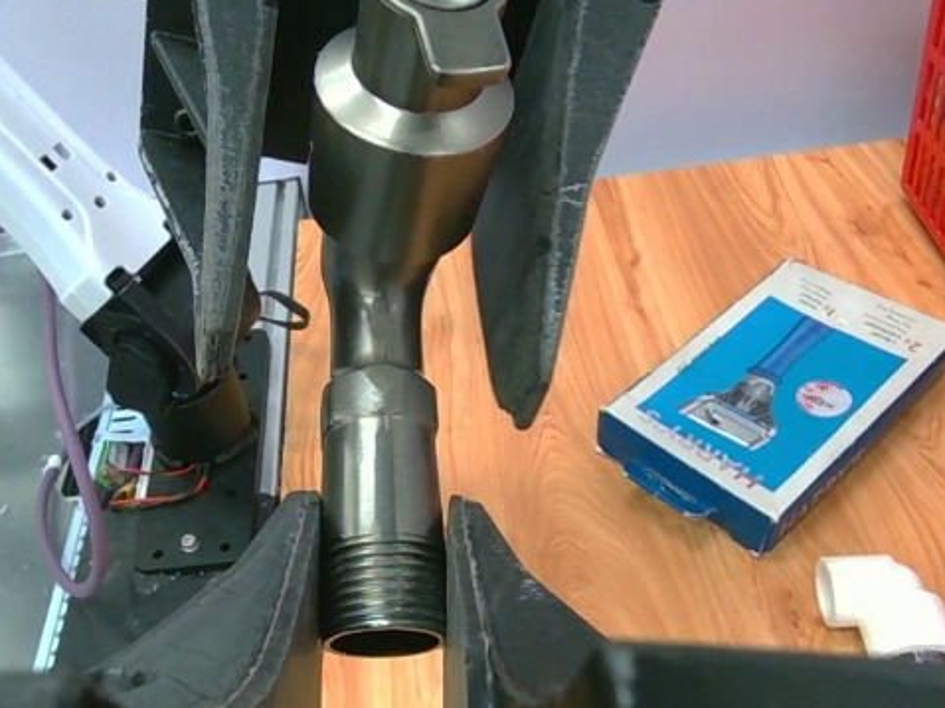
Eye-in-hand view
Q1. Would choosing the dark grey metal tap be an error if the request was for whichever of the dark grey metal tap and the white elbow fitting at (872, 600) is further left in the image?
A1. no

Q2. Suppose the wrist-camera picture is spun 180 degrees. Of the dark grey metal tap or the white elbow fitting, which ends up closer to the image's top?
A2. the white elbow fitting

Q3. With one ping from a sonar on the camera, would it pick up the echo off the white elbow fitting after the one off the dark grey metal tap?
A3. yes

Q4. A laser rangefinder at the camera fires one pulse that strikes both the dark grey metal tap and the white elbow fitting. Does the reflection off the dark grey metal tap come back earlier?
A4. yes

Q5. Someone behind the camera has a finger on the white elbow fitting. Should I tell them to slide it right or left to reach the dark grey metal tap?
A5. left

